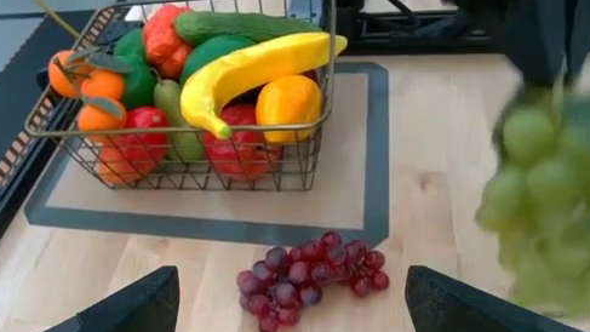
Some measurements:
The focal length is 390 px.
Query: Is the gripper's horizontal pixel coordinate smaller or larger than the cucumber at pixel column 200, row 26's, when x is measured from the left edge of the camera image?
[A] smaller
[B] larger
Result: B
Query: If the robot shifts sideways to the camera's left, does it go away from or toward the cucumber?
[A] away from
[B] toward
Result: B
